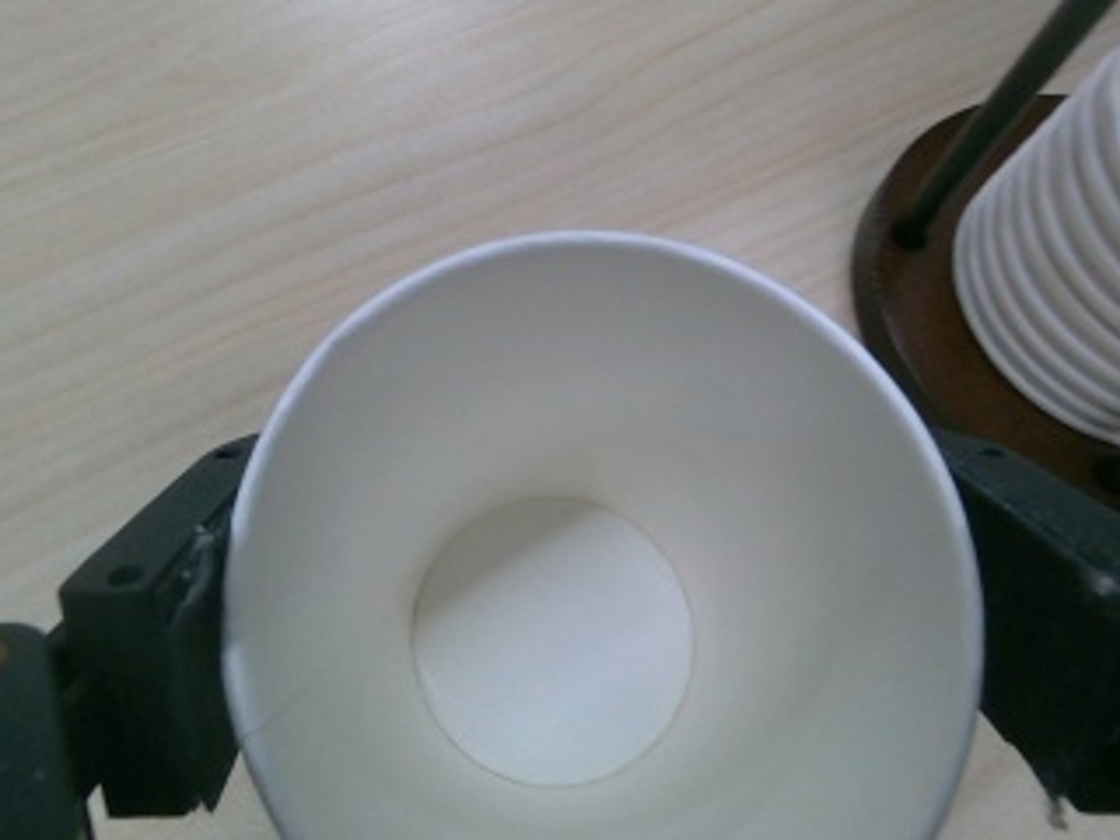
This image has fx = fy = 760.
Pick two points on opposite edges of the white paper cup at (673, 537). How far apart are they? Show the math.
True span: about 7.1 cm
Edges: (236, 537), (967, 537)
Span in the image = 967 - 236 = 731 px
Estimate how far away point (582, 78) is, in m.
0.196
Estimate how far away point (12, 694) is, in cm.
5.8
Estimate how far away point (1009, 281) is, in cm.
14.7
